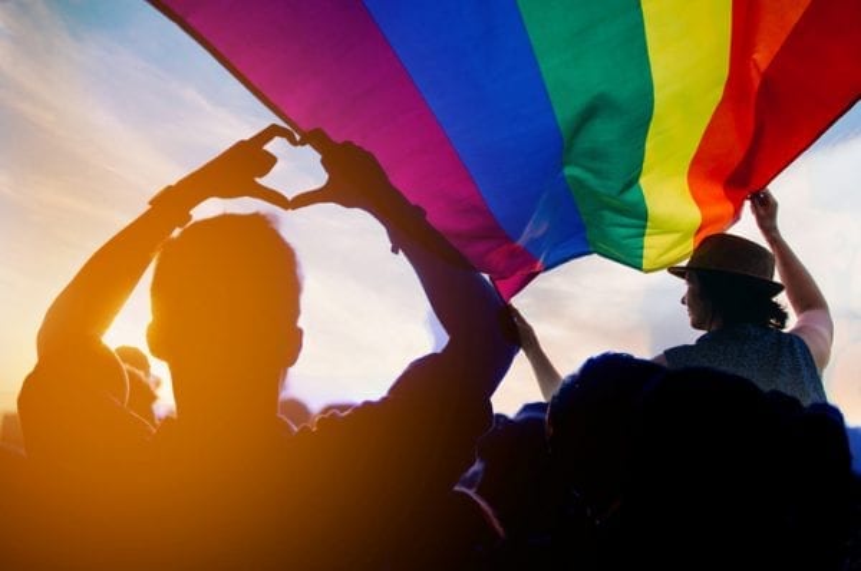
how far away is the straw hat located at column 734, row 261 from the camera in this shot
Around 185 cm.
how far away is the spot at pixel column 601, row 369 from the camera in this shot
Around 87 cm.
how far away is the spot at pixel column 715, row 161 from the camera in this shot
Around 177 cm.
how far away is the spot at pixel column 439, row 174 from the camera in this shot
Around 180 cm.
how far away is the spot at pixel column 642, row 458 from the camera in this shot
Around 81 cm.
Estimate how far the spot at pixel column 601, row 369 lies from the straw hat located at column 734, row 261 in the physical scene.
Around 114 cm.
